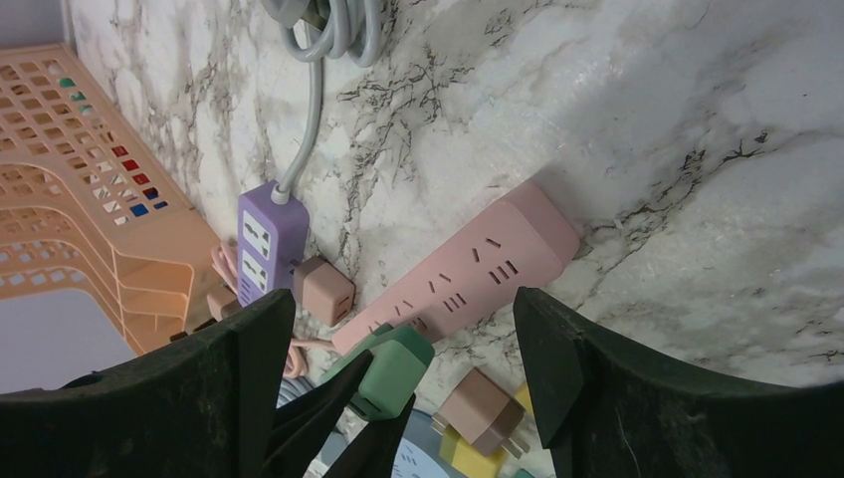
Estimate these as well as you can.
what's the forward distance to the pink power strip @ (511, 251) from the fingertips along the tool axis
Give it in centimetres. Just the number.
4.2
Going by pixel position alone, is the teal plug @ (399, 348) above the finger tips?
no
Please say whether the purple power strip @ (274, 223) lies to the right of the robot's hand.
no
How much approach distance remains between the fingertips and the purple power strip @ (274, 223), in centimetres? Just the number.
13.6
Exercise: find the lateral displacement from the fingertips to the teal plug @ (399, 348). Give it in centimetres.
left by 0.7
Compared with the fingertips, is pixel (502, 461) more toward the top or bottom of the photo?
bottom
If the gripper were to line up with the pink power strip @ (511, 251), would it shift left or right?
right
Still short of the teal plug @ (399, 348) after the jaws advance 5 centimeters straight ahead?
no
